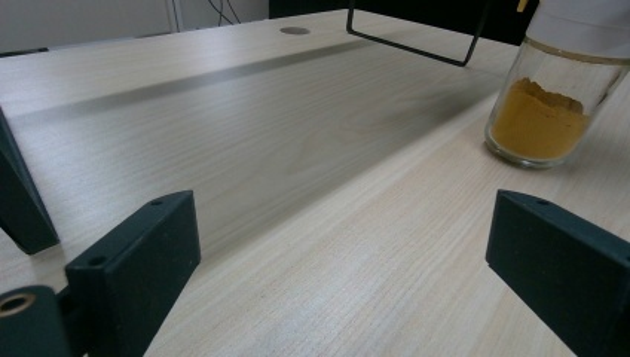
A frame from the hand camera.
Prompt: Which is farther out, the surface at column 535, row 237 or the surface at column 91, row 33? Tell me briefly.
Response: Looks like the surface at column 91, row 33.

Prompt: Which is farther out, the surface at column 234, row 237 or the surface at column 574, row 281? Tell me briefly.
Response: Looks like the surface at column 234, row 237.

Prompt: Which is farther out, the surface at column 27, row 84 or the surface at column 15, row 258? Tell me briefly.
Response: Looks like the surface at column 27, row 84.

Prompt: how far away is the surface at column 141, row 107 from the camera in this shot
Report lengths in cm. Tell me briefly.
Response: 32.5 cm, roughly.

